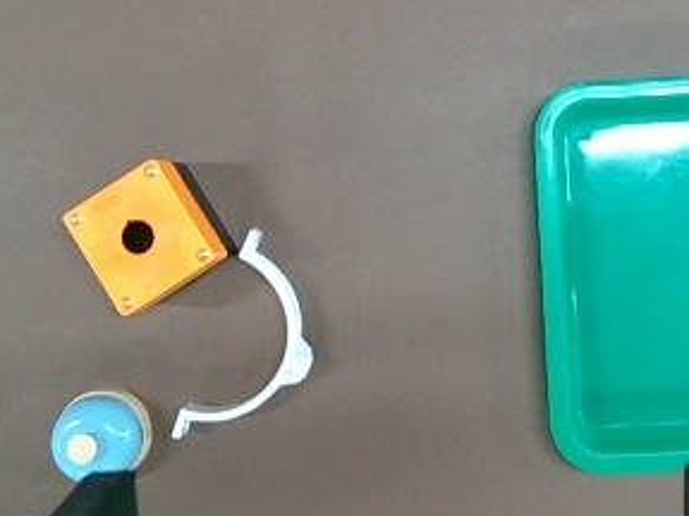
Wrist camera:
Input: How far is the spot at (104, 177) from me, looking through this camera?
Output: About 68.6 cm.
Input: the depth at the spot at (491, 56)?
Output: About 63.8 cm.
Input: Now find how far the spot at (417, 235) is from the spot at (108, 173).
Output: About 22.5 cm.
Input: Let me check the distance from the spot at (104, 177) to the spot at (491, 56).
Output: About 28.9 cm.
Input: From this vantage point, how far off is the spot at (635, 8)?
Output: About 62.0 cm.
